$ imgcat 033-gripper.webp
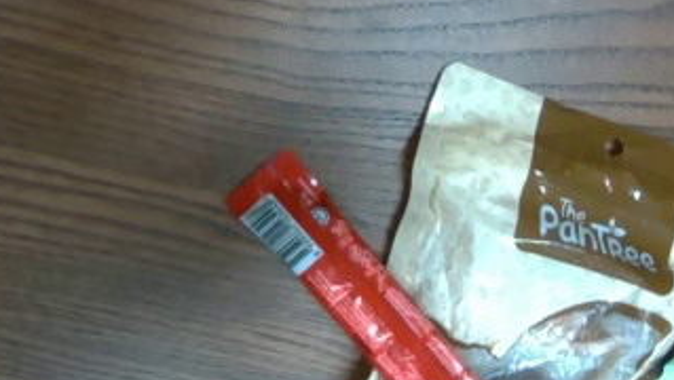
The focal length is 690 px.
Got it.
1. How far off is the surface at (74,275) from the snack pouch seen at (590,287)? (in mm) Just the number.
203
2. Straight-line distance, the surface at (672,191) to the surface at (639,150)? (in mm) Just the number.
21
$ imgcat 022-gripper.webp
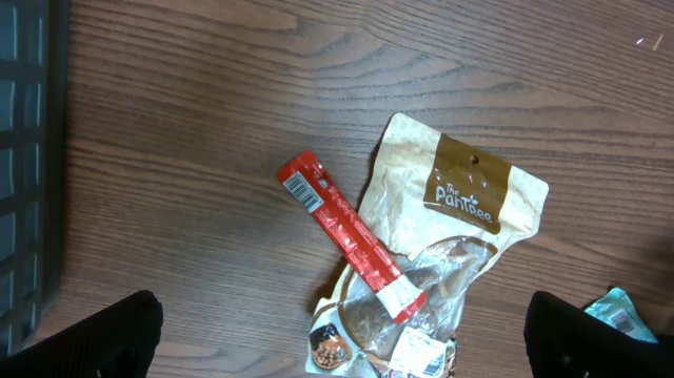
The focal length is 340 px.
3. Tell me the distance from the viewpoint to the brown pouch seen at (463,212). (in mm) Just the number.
269
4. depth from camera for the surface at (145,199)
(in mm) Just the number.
267
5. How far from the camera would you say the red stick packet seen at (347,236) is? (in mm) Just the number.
273
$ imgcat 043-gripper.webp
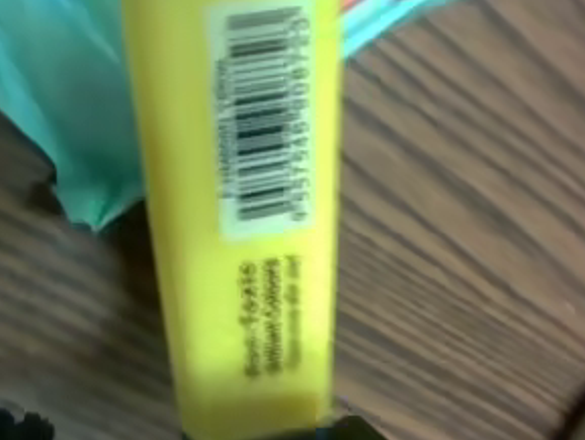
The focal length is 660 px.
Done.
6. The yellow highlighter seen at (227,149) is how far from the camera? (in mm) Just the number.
73
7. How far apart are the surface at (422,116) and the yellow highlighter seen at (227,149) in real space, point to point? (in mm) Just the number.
70
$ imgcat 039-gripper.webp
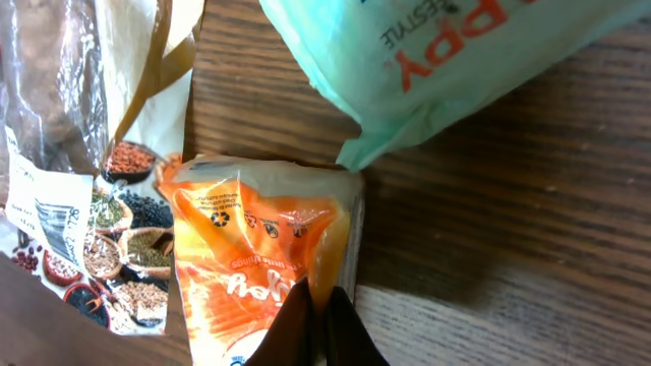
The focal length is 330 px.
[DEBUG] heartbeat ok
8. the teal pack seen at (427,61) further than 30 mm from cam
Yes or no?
yes
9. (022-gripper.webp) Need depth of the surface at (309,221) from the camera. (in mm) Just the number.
286
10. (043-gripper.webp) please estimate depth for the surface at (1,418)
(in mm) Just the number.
84
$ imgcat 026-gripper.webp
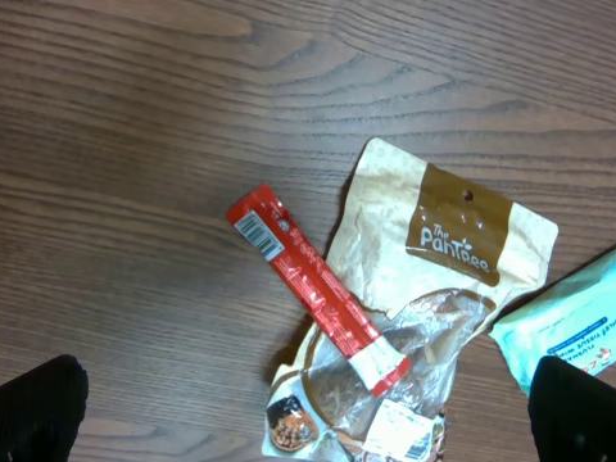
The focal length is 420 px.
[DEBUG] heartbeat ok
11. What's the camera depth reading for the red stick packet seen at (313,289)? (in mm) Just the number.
268
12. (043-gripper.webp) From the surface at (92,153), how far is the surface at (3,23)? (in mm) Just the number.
22
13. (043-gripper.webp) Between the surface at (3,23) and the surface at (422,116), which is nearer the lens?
surface at (3,23)
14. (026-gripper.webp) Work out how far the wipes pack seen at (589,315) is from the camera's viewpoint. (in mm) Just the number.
296
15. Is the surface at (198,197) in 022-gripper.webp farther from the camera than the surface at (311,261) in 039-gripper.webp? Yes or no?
yes
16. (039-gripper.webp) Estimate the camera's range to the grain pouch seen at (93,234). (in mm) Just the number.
102
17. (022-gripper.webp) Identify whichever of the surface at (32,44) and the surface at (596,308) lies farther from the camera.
surface at (596,308)
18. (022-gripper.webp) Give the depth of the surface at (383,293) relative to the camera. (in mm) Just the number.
275
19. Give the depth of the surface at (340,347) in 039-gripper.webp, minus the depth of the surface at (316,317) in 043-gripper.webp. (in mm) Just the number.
-26
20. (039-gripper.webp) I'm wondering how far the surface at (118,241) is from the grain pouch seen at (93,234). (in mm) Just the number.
8
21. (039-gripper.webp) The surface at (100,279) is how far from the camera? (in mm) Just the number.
107
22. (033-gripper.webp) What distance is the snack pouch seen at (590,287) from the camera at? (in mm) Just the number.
265
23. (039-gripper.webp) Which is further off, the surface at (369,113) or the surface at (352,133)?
surface at (352,133)
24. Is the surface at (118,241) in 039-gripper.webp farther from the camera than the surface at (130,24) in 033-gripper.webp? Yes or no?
no
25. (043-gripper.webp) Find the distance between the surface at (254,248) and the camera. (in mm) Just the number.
80
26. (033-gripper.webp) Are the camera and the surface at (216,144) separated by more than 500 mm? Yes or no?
no
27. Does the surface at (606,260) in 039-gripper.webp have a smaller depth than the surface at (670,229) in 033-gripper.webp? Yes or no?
yes
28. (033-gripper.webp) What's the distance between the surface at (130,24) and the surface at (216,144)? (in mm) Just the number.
54
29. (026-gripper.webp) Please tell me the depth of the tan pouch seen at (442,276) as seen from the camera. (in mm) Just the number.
265
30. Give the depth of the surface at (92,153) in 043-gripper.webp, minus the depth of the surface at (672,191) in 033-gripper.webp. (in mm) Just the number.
-184
